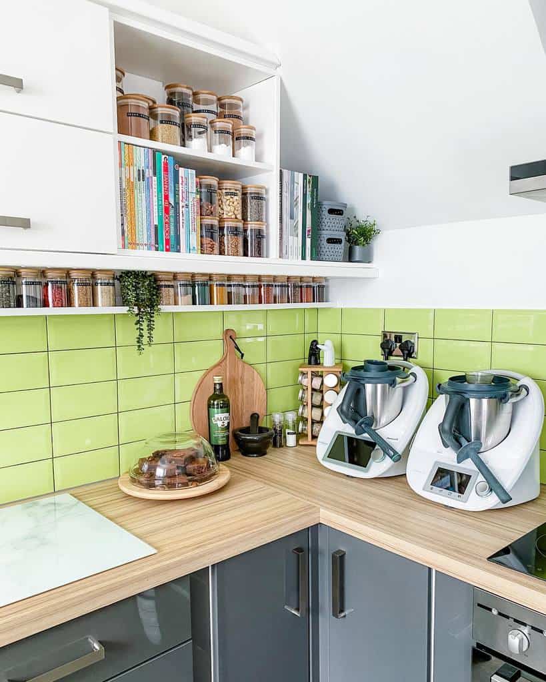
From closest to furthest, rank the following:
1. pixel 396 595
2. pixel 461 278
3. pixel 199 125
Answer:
pixel 396 595 → pixel 199 125 → pixel 461 278

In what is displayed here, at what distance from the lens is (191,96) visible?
1702 mm

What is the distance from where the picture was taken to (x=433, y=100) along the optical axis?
1.56m

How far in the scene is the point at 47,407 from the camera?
1636 mm

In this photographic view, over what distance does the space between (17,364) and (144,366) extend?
419mm

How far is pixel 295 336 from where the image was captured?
7.76 ft

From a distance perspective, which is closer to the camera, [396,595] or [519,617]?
[519,617]

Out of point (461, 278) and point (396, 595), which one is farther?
point (461, 278)

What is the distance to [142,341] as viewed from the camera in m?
1.84

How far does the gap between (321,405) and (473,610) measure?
1.07 m

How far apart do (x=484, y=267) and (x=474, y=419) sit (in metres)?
0.61

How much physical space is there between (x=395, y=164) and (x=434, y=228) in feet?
1.01

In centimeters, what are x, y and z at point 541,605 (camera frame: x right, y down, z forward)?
(55, 54, 111)

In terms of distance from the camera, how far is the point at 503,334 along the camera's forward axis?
1.86 metres

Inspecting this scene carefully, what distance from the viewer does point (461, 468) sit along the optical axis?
61.6 inches

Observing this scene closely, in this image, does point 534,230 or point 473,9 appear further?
point 534,230

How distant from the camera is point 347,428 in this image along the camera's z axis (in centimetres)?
189

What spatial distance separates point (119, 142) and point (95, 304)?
452mm

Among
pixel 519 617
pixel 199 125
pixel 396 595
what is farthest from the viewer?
pixel 199 125

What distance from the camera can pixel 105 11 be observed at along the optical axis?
134cm

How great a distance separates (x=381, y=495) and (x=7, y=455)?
43.8 inches

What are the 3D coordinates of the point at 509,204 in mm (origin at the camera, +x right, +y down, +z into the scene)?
(778, -449, 1784)

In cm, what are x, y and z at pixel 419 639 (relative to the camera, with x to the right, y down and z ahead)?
(36, 74, 134)
